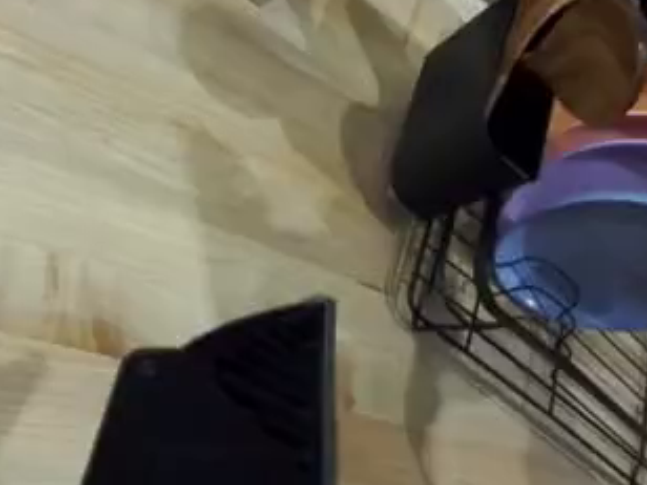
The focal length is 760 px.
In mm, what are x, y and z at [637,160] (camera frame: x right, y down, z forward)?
(233, -61, 565)

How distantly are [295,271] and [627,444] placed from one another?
413 millimetres

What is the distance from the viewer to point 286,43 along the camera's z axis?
0.549 metres

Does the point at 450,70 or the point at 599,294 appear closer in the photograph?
the point at 450,70

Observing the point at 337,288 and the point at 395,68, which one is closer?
the point at 337,288

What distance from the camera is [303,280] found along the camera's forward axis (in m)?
0.505

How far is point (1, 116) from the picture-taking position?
15.73 inches

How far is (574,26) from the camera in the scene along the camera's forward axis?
420 millimetres

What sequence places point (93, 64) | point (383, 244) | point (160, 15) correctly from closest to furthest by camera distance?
1. point (93, 64)
2. point (160, 15)
3. point (383, 244)

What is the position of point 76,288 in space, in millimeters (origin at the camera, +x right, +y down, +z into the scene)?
(-129, 24, 402)

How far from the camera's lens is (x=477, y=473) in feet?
1.877

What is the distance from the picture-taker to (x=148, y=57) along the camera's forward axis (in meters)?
0.468

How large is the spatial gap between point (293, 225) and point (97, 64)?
15.7 centimetres

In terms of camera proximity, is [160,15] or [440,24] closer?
[160,15]

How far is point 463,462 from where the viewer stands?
22.21 inches

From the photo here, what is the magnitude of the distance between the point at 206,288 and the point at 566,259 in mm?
309

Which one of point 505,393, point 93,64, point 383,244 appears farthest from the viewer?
point 505,393

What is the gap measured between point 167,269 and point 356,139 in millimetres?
198

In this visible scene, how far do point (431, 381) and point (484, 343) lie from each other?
0.245 ft

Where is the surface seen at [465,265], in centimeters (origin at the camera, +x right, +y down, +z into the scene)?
(11.6, 1.9, 62.0)

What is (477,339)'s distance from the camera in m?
0.609

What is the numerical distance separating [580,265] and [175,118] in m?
0.341

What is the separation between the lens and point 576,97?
0.427 meters
